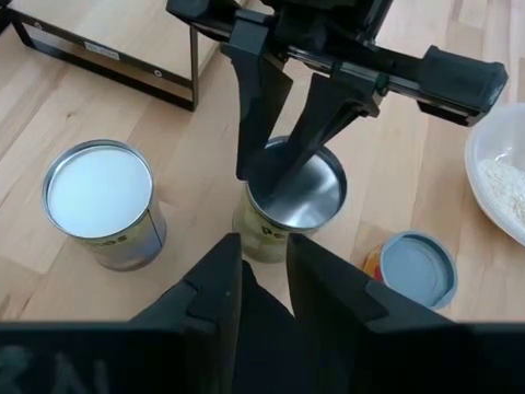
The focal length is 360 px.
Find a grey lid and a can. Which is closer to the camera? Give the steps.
Grey lid: at (418, 267), depth ≈ 29.1 cm
Can: at (98, 196), depth ≈ 22.3 cm
Comparison: 22.3 < 29.1
Answer: can
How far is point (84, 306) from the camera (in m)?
0.28
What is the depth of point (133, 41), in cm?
33.6
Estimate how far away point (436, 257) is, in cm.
29.6
